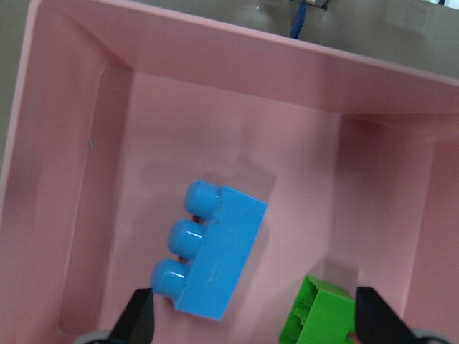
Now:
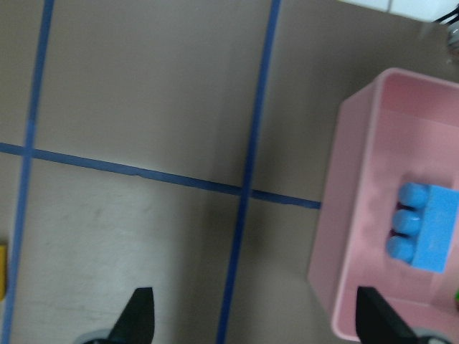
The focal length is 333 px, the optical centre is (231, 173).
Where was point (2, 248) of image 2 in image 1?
out of view
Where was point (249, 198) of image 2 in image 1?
out of view
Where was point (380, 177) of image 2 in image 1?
[163, 174]
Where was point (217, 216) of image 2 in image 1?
out of view
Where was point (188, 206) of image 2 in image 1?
out of view
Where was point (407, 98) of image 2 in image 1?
[150, 53]
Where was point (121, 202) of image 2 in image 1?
out of view
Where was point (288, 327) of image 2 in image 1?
out of view
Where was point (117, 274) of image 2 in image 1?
out of view
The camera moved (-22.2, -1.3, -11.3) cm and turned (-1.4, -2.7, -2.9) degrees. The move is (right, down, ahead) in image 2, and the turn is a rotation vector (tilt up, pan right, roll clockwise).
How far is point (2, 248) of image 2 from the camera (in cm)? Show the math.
Same point in image 1: out of view, so can't triangulate
Depth by eye ≈ 36.5 cm
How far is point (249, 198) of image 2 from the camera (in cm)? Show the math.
Same point in image 1: out of view, so can't triangulate
Depth by eye ≈ 38.7 cm
